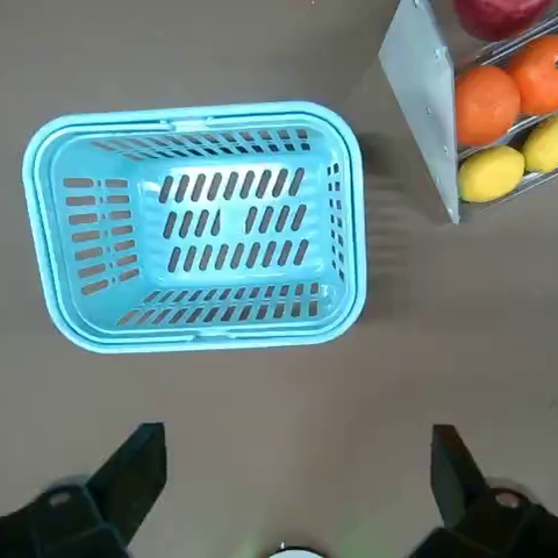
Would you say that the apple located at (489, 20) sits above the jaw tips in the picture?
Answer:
Yes
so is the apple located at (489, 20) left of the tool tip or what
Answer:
No
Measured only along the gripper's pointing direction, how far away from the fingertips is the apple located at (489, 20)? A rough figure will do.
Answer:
21 centimeters
